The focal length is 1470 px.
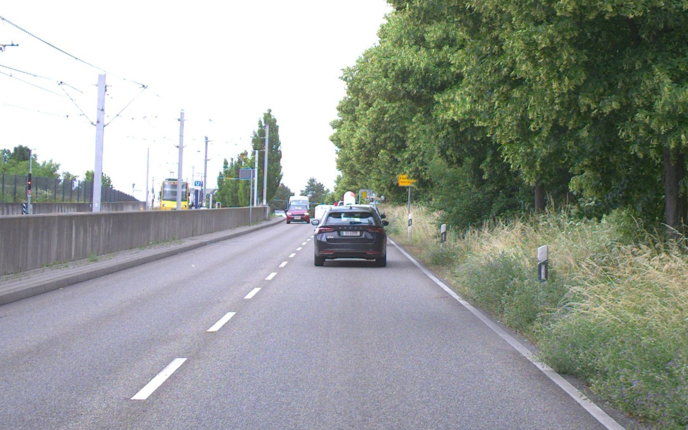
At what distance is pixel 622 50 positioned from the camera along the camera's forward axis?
20837 mm

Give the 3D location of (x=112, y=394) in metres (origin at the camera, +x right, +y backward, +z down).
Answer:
(-1.85, -11.76, 1.42)

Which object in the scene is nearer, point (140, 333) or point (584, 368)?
point (584, 368)

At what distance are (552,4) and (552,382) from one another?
4890 mm

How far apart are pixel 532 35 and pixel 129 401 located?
7535 millimetres

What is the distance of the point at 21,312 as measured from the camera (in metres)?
20.2

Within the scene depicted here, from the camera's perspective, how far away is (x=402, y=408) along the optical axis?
36.3ft

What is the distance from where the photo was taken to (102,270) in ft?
96.9

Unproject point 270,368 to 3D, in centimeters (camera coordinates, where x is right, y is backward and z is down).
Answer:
(-68, -1364, 141)

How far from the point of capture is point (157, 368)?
534 inches

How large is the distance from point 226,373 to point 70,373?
4.54 ft

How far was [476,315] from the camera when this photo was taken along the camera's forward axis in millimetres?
20404

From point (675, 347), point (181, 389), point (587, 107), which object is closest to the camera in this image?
point (675, 347)

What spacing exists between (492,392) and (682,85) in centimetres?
601

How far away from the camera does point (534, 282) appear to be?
20436mm

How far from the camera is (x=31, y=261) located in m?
27.0

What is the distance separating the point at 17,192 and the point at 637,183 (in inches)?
1933

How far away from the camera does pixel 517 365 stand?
13.9 m

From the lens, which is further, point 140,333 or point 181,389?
point 140,333

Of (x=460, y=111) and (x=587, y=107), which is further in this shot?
(x=460, y=111)

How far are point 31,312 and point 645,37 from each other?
902 centimetres

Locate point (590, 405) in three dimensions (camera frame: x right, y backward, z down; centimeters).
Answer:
(190, -1127, 145)

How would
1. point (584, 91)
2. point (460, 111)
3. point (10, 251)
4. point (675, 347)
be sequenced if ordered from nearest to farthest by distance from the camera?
point (675, 347) → point (584, 91) → point (10, 251) → point (460, 111)
